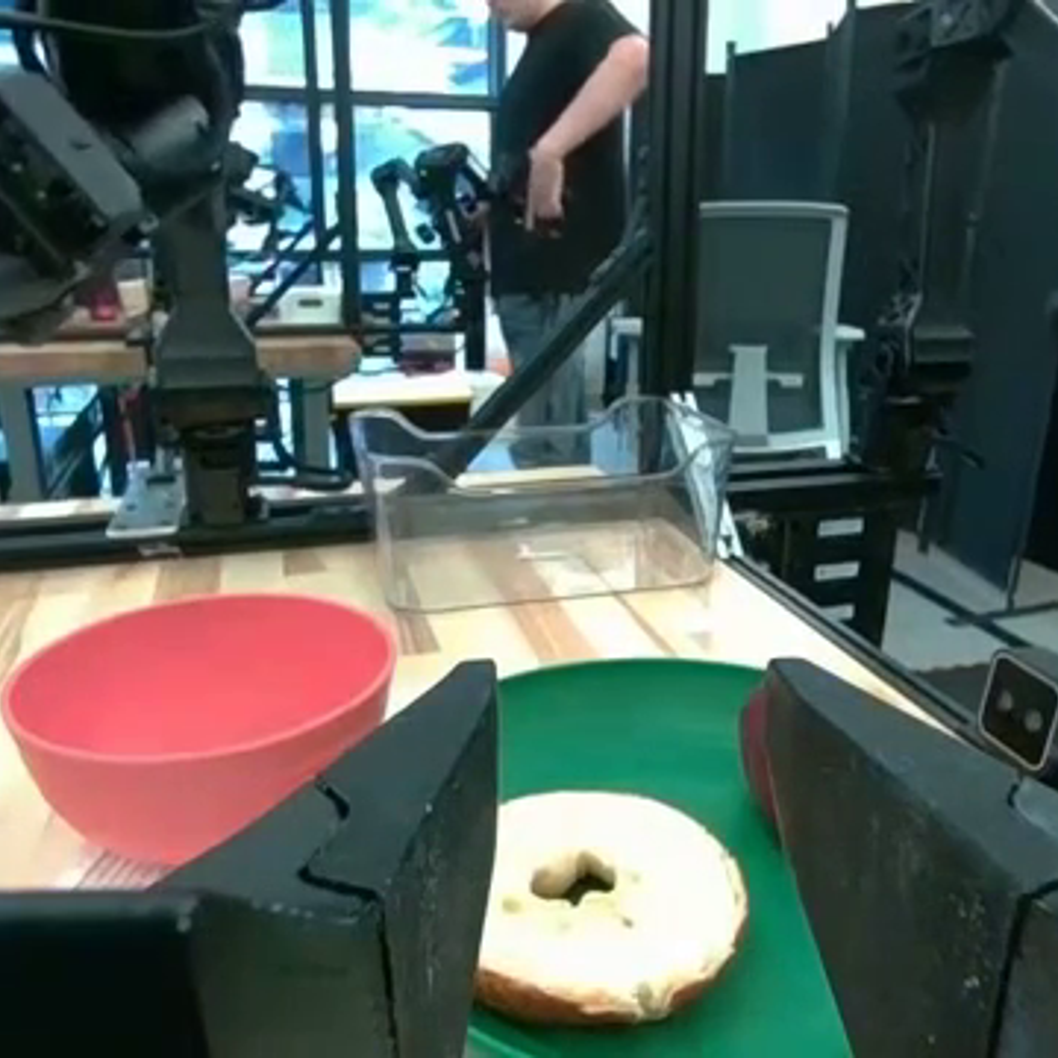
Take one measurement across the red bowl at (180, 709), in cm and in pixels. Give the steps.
True size: about 14.7 cm
Opposite edges: (42, 790), (376, 623)
Apparent size = sqrt((376 - 42)^2 + (790 - 623)^2) = 373 px
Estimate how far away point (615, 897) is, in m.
0.319
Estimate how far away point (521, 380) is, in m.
0.775
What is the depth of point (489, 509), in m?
0.620
